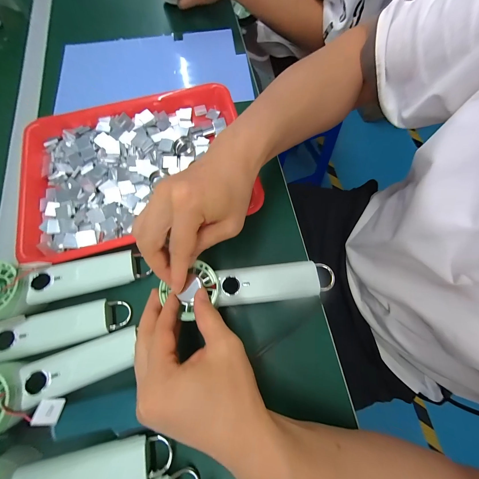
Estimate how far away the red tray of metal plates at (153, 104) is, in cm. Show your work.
Opposite edges: (15, 239), (259, 179)
Real span ≈ 38.1 cm
Apparent span = sqrt((259 - 15)^2 + (239 - 179)^2) = 251 px
Focal length ≈ 220 px
Distance from the camera = focal length * real span / apparent span = 220 * 38.1 / 251 = 33.4 cm
